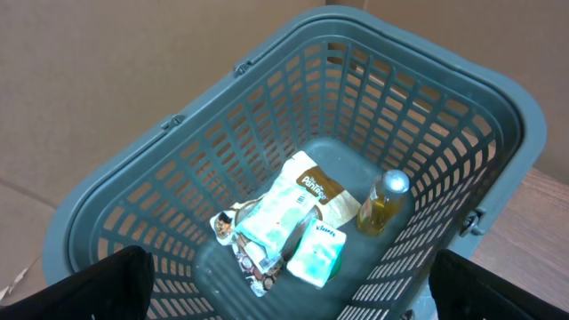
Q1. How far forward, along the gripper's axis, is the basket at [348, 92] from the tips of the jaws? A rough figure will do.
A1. 39 cm ahead.

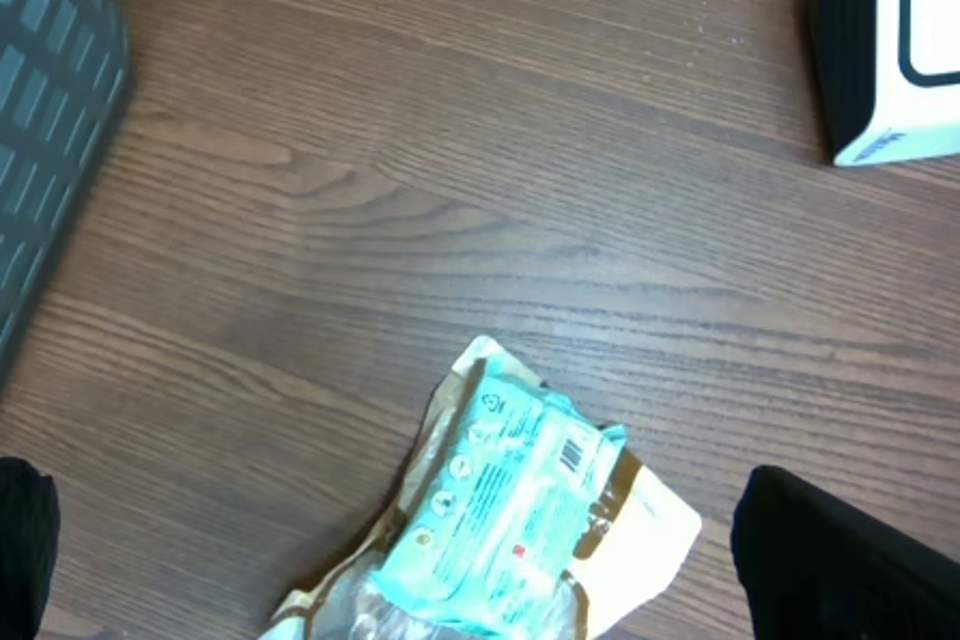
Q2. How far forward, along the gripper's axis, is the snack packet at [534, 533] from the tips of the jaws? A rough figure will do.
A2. 17 cm ahead.

